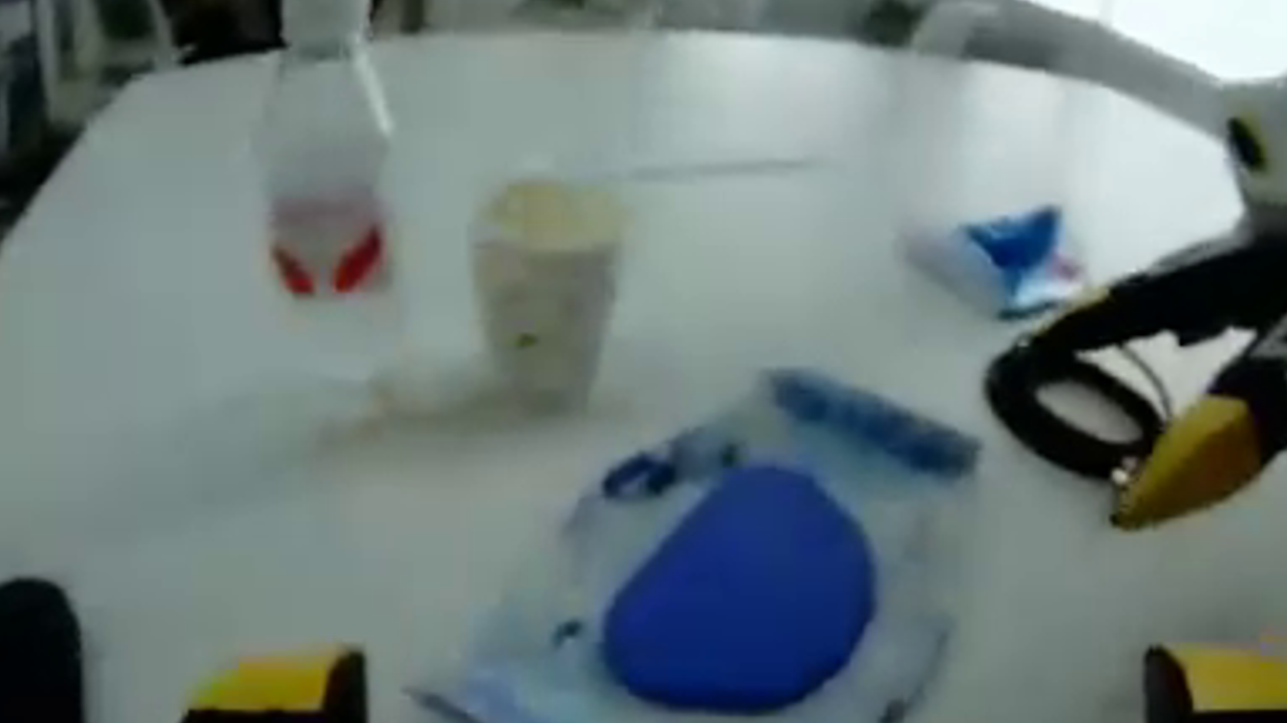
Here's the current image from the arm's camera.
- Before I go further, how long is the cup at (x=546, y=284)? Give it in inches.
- About 3.7 inches, I think.
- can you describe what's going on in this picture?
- it's a blurry view of a white table with a clear bottle, a paper cup, a plastic packet and a crumpled wrapper on it. a black and yellow gripper reaches in from the right near a dark ring-shaped item, and more yellow-tipped parts show along the bottom edge.
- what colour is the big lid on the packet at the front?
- dark blue
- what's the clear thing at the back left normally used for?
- holding drinks
